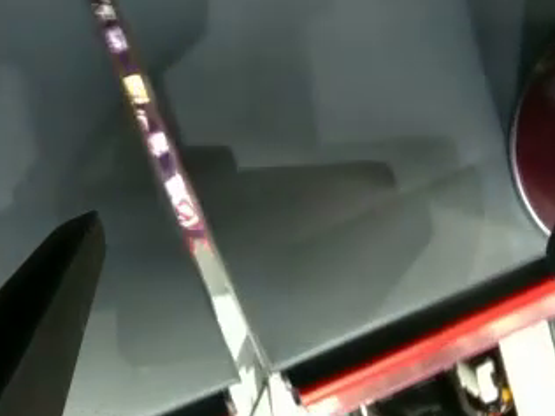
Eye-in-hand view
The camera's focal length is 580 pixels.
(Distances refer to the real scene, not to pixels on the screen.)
range pixel (x=262, y=86) to pixel (x=338, y=213)	4 cm
straight-line distance pixel (x=445, y=55) to pixel (x=302, y=139)	4 cm
lens-to-pixel (x=338, y=213) distance	15 cm
camera-to-pixel (x=445, y=55) distance	16 cm
pixel (x=144, y=383) camera distance	15 cm
distance camera to pixel (x=123, y=246)	15 cm
